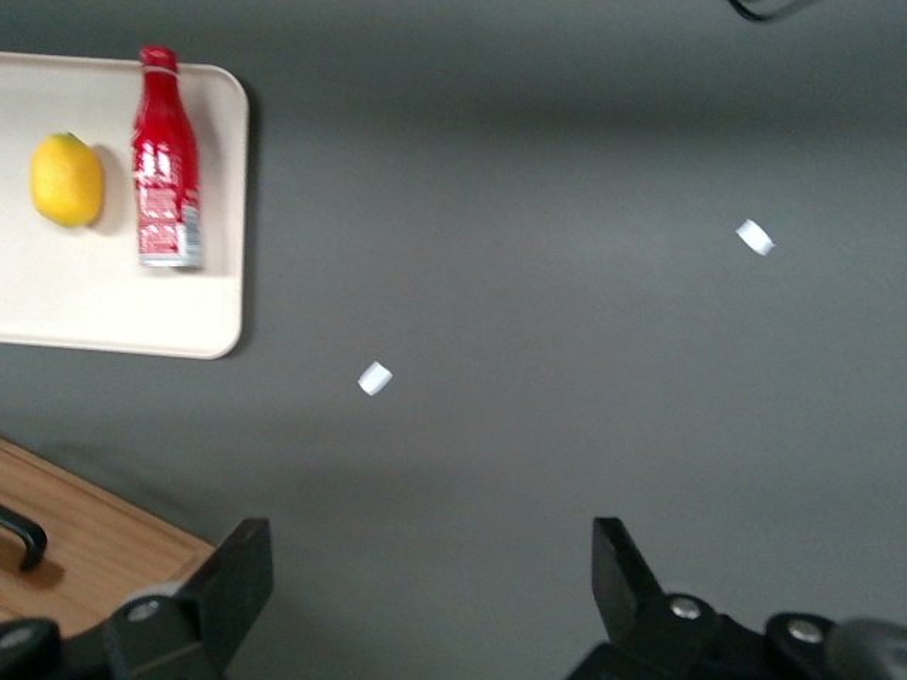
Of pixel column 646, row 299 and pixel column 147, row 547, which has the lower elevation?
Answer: Pixel column 646, row 299 is lower.
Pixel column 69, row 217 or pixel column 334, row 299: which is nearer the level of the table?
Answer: Pixel column 334, row 299 is lower.
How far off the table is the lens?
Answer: It's 517 mm up.
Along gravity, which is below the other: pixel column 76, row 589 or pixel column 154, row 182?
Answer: Pixel column 154, row 182 is lower.
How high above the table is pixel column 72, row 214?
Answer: It's 35 mm up.
